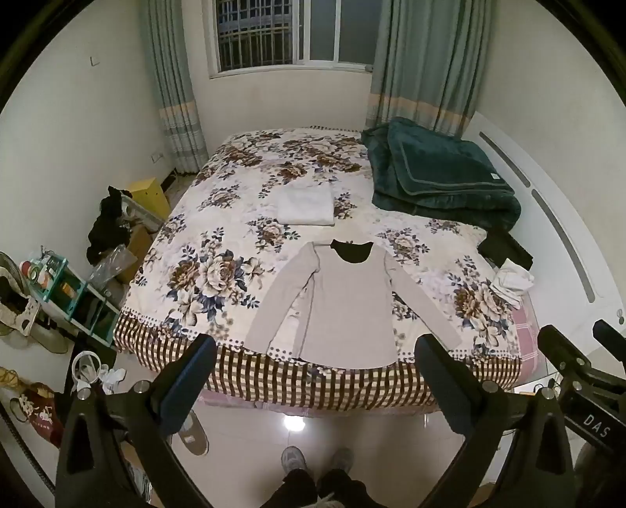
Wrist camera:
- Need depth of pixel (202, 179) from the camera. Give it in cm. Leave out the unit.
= 129.1
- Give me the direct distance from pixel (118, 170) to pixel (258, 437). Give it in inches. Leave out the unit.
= 84.3
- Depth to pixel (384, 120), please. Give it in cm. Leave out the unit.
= 158.7
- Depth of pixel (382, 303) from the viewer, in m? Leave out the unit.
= 0.836
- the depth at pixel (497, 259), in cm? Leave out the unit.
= 90.1
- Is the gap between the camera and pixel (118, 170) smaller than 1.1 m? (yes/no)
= No.
